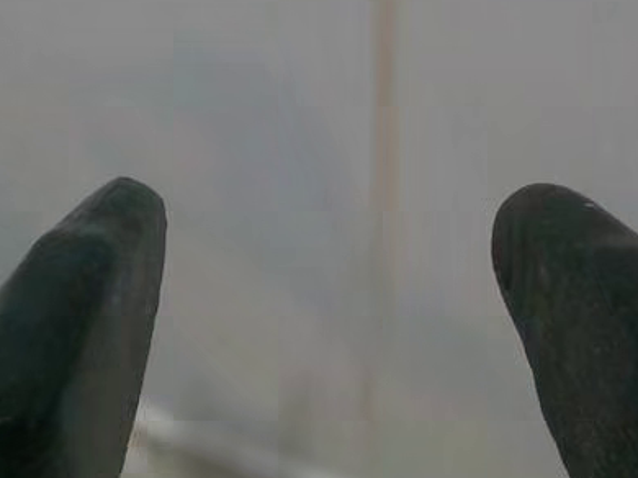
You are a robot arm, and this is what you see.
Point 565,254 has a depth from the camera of 8.4 cm.
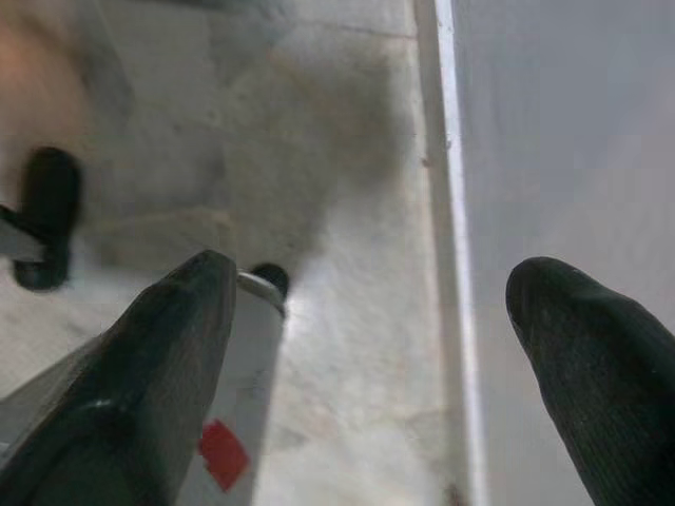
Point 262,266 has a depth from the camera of 61.9 cm.
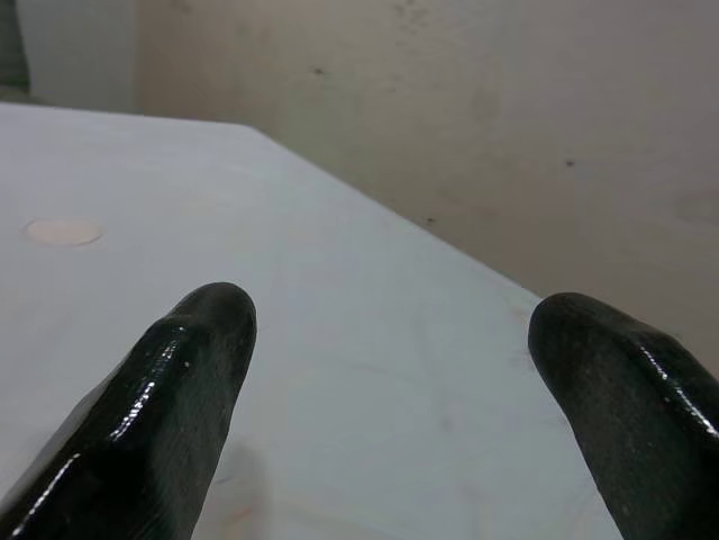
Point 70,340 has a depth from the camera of 26.0 cm.
